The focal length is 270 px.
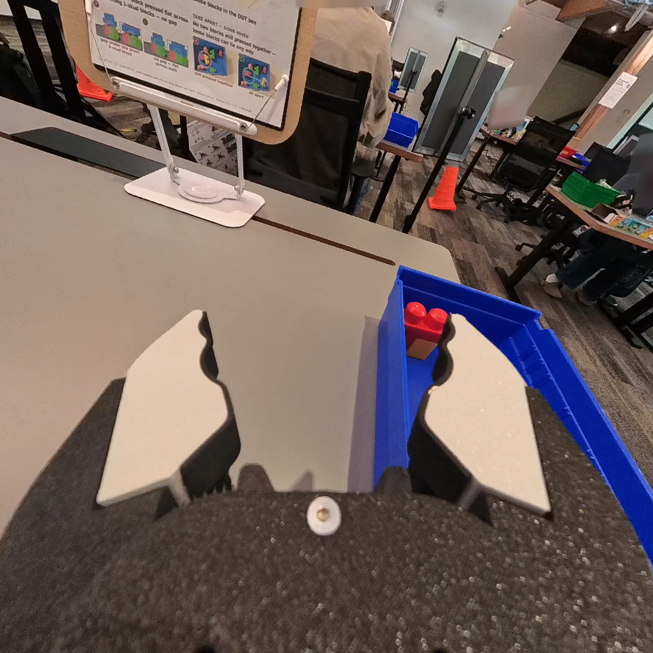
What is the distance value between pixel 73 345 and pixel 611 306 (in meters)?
3.689

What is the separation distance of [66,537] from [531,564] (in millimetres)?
82

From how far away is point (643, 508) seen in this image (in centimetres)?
22.3

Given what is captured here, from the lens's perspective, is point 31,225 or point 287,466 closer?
point 287,466

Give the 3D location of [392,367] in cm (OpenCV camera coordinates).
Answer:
(6.8, 4.2, 28.0)

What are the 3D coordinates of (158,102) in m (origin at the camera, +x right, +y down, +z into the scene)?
(-0.254, -0.338, 0.414)

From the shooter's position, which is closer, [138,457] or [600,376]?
[138,457]

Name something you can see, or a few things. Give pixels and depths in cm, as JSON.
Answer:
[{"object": "grey table", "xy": [141, 282], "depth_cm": 36.6}, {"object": "red block", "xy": [424, 321], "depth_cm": 36.8}, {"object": "white stand", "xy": [198, 194], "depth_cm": 54.1}, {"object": "orange block", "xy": [420, 348], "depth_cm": 38.5}, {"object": "black chair", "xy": [325, 141], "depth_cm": 107.6}, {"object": "orange cone", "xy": [445, 190], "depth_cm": 310.6}]

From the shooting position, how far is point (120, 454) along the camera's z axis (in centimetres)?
6.2

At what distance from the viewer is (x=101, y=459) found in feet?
0.200

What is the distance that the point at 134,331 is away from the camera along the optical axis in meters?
0.314

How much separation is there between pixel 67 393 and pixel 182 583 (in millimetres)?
305

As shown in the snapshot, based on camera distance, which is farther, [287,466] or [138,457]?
[287,466]

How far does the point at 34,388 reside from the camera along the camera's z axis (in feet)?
0.816

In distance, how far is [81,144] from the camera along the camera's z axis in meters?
0.577

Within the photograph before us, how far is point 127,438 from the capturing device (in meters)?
0.065

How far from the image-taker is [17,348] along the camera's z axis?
0.269m

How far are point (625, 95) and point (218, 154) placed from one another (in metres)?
6.967
